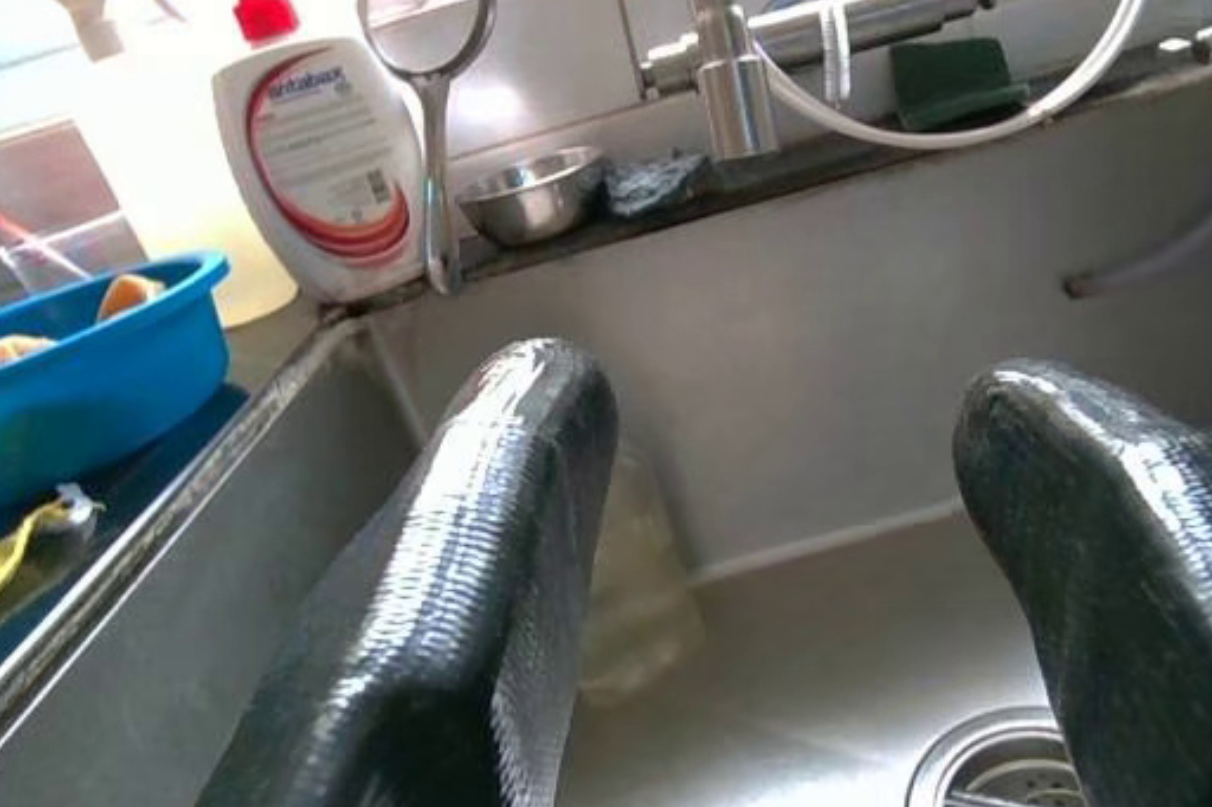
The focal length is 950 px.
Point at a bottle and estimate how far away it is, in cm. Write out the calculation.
Location: (323, 145)
Opposite edges: (224, 134), (384, 76)
Size in the image = √((384 − 224)² + (134 − 76)²) = 170 px
True size ≈ 8.4 cm
Distance from the camera = focal length × true size / size in the image = 950 × 8.4 / 170 = 46.9 cm
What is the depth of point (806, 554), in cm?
59.2
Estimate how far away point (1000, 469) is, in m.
0.092
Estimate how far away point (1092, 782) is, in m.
0.075
